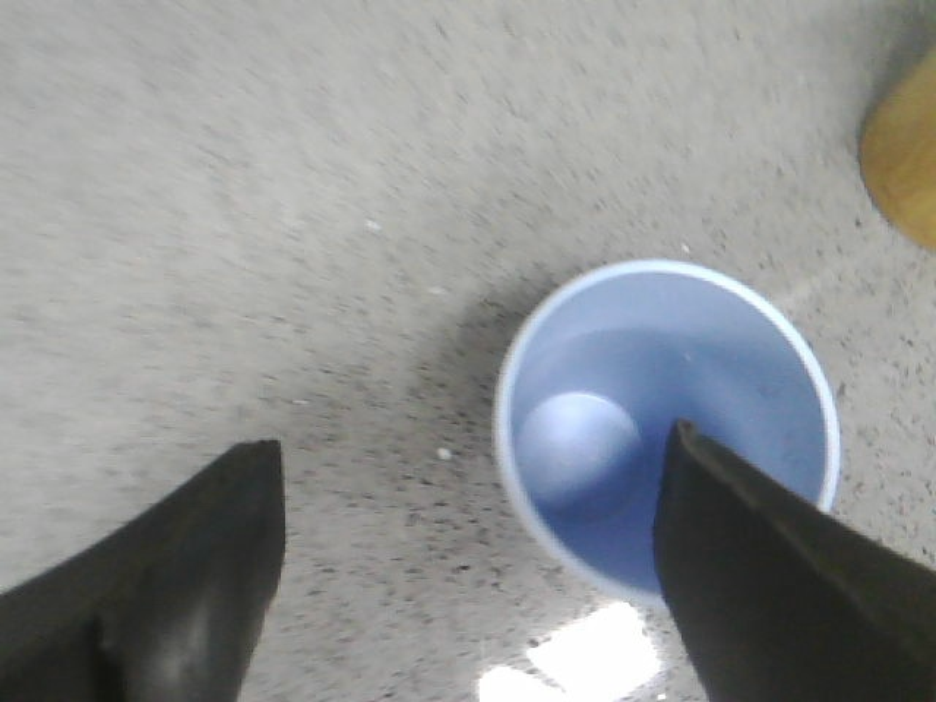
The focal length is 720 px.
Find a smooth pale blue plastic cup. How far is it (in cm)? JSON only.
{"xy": [638, 347], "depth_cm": 22.9}
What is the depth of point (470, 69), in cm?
30.3
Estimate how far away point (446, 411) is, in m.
0.266
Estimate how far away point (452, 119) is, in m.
0.297
